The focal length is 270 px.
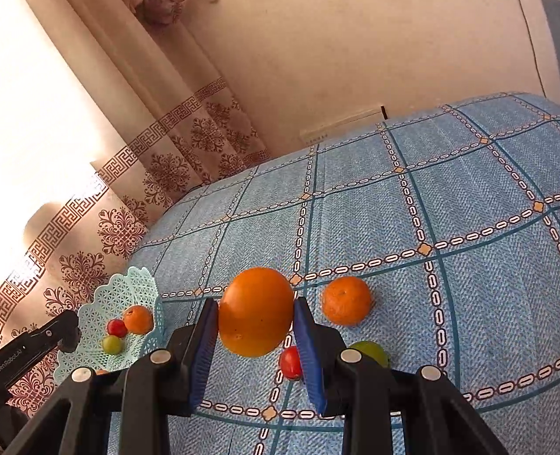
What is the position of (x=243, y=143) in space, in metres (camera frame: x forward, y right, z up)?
(1.200, -0.164, 0.386)

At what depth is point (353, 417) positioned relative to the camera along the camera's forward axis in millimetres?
54

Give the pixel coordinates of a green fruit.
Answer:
(371, 350)

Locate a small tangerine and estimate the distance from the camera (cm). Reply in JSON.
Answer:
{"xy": [346, 300], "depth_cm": 19.3}

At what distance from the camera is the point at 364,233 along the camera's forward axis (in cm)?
26.4

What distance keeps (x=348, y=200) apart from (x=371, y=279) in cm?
11.6

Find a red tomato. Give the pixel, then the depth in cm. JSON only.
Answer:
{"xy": [289, 361], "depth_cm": 18.3}

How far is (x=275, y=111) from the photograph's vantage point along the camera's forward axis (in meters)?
1.17

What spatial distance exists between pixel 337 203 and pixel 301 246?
70mm

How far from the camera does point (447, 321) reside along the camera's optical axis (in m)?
0.16

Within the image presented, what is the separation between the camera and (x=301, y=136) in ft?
4.03

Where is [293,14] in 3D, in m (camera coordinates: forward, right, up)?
(0.851, 0.078, 0.864)

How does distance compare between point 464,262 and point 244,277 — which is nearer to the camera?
point 244,277

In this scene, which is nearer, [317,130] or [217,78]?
[217,78]

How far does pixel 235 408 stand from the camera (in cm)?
18.8

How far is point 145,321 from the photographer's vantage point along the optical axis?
29.2 cm

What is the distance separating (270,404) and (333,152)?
366 mm

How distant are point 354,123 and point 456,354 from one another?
1.15 metres

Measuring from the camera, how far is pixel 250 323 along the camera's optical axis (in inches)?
4.37

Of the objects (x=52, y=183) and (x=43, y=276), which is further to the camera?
(x=52, y=183)
